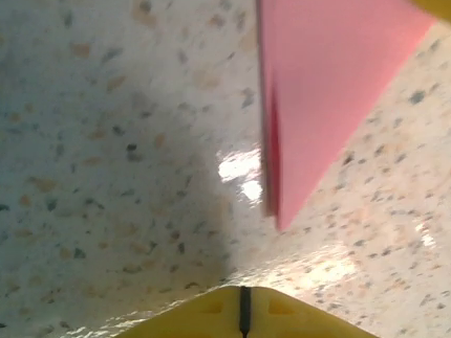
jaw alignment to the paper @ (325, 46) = 2 centimeters right and 6 centimeters up
